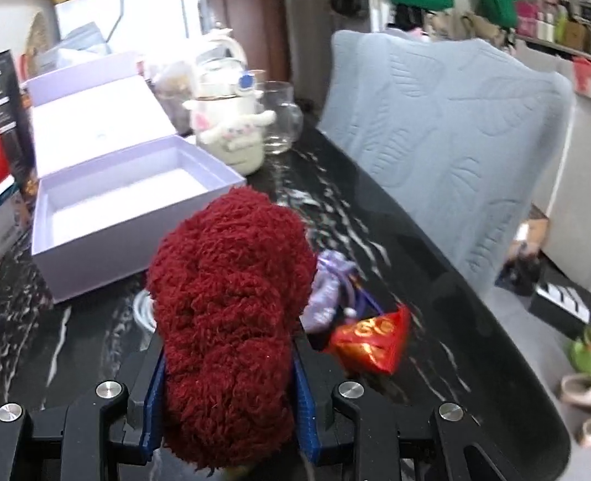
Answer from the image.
- Give me the range from the camera to the small purple plush at [328, 291]. [inches] Just the number.
= 9.6
- distance from camera to point [302, 283] (inches)? Just the number.
= 4.6
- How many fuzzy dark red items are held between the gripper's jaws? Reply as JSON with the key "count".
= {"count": 1}
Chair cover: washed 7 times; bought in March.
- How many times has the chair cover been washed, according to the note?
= The chair cover has been washed 7 times.
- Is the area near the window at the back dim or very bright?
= It is very bright and looks washed out.
- How far does the camera sit from the spot at [231, 128] (inches)? Just the number.
= 15.7
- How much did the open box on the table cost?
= Can't tell from the photo.
- Range to the red packet at [373, 335] (inches)? Just the number.
= 7.1
